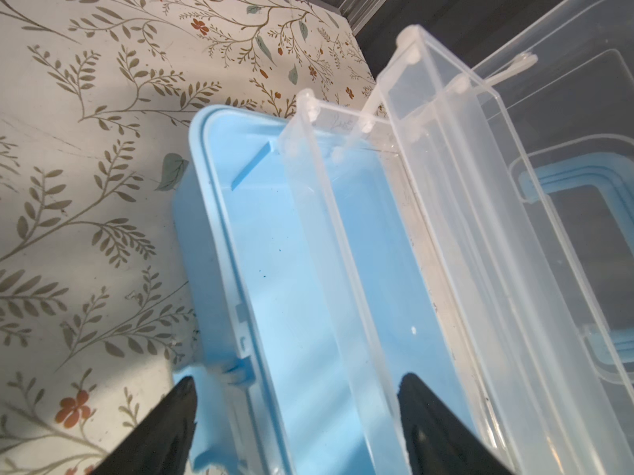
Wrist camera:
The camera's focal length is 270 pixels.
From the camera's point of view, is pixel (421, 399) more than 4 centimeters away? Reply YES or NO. YES.
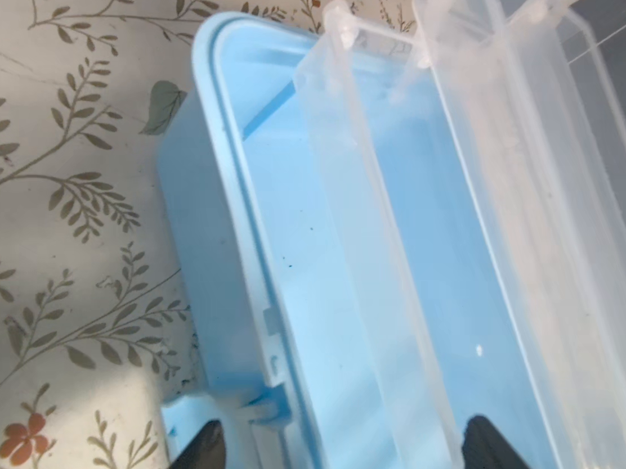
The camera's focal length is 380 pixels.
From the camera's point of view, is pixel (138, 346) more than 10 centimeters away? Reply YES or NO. YES.
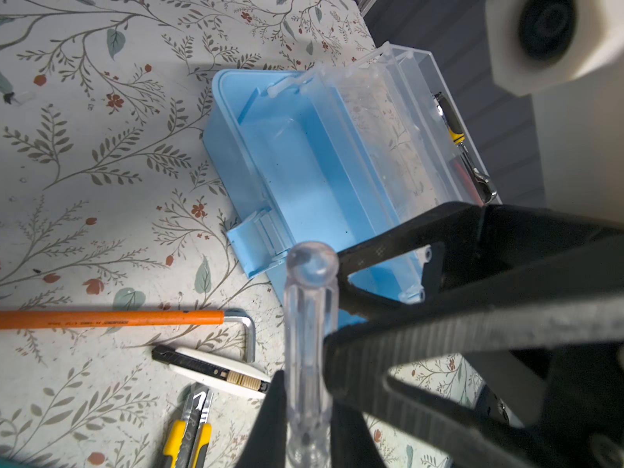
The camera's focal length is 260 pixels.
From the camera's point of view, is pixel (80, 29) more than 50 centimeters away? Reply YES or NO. NO.
